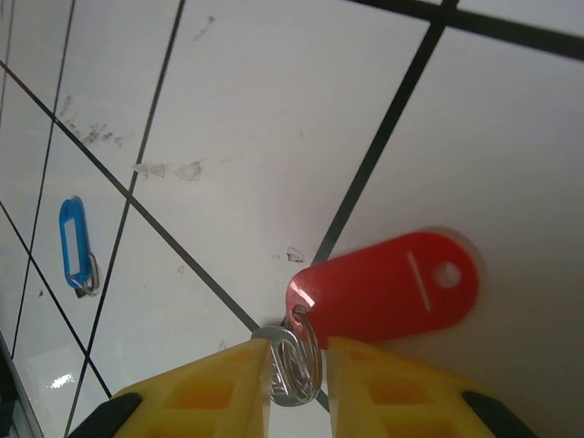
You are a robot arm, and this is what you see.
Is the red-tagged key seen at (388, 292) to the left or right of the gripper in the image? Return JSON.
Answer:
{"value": "right"}
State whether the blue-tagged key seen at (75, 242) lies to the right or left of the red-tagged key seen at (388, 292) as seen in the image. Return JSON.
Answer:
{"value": "left"}
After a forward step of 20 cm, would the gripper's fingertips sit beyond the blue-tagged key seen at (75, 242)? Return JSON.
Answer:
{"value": true}
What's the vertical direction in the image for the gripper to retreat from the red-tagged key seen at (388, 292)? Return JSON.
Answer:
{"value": "down"}
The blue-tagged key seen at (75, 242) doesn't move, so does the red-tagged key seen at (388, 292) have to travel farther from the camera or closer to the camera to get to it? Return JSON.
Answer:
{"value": "farther"}
